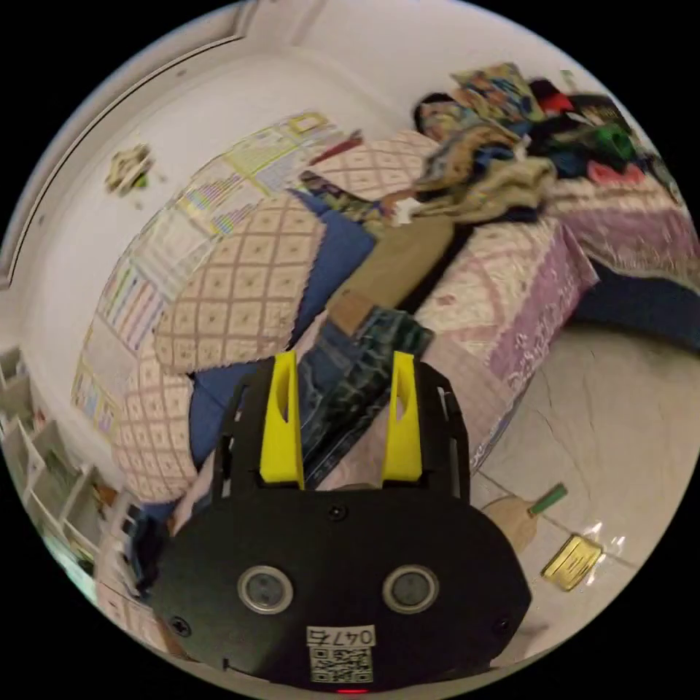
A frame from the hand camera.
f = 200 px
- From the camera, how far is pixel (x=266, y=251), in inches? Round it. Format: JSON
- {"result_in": 43}
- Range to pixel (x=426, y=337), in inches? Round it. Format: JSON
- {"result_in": 16}
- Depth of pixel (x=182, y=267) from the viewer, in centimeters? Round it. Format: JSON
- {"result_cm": 136}
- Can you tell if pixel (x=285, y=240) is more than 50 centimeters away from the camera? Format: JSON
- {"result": true}
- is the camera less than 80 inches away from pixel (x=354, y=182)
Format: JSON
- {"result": true}
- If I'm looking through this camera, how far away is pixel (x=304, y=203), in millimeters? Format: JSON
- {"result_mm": 1165}
